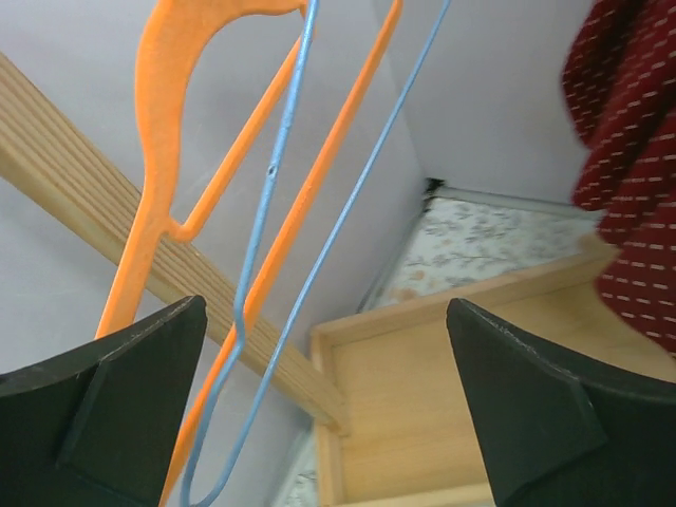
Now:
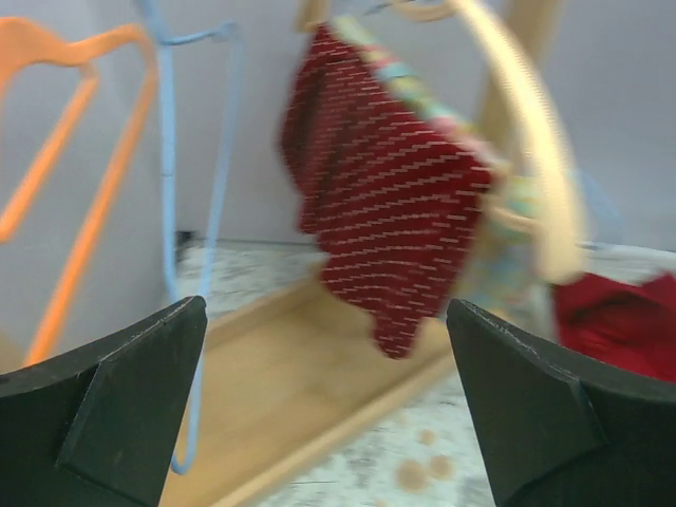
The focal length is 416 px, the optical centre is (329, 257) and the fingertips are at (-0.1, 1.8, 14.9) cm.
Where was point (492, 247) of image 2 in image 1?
out of view
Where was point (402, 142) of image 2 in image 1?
out of view
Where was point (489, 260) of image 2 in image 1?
out of view
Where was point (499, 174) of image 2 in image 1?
out of view
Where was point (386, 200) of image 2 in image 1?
out of view
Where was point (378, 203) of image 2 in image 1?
out of view
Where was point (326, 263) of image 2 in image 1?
[608, 266]
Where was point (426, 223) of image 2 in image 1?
out of view
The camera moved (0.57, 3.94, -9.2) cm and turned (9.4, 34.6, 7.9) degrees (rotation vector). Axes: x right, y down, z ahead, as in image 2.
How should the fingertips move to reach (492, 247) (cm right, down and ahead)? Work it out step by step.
In image 1: out of view, so can't triangulate
Estimated depth ≈ 35.3 cm
Right of the camera = (x - centre x) · depth / focal length = (492 - 329) · 35.3 / 416 = 13.8 cm
Down from the camera = (y - centre y) · depth / focal length = (247 - 257) · 35.3 / 416 = -0.8 cm
From the fingertips = (right, down, depth) - fingertips = (13.8, -0.8, 35.3) - (-0.1, 1.8, 14.9) = (13.9, -2.6, 20.4) cm
Would closing now pinch that exact spot? no
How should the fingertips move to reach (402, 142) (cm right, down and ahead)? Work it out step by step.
In image 1: out of view, so can't triangulate
Estimated depth ≈ 30.6 cm
Right of the camera = (x - centre x) · depth / focal length = (402 - 329) · 30.6 / 416 = 5.4 cm
Down from the camera = (y - centre y) · depth / focal length = (142 - 257) · 30.6 / 416 = -8.5 cm
From the fingertips = (right, down, depth) - fingertips = (5.4, -8.5, 30.6) - (-0.1, 1.8, 14.9) = (5.5, -10.3, 15.7) cm
Would closing now pinch that exact spot? no
